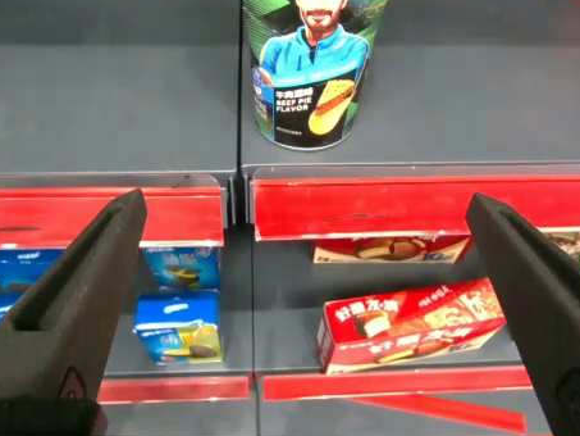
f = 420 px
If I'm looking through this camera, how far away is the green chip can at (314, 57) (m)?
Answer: 0.214 meters.
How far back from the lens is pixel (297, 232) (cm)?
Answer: 26.0 centimeters.
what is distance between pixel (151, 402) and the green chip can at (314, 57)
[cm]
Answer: 52.6 centimeters.
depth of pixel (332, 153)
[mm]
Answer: 257 millimeters.
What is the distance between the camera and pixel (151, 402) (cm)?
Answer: 56.6 centimeters.
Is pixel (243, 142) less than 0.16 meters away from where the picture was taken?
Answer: No.
